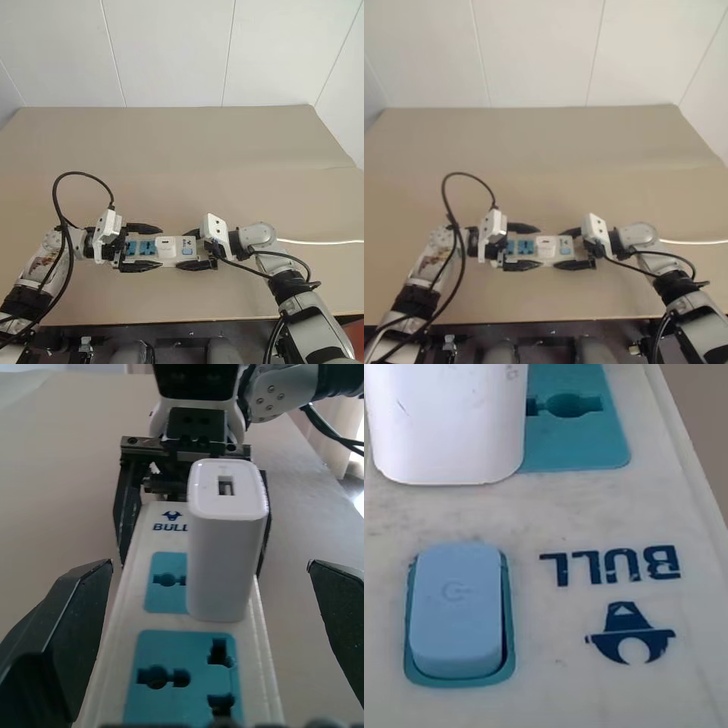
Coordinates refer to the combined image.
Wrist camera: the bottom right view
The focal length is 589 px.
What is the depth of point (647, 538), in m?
0.078
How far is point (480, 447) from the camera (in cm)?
8.0
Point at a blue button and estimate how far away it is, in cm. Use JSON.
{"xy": [455, 614], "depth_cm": 6.9}
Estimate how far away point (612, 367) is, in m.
0.103
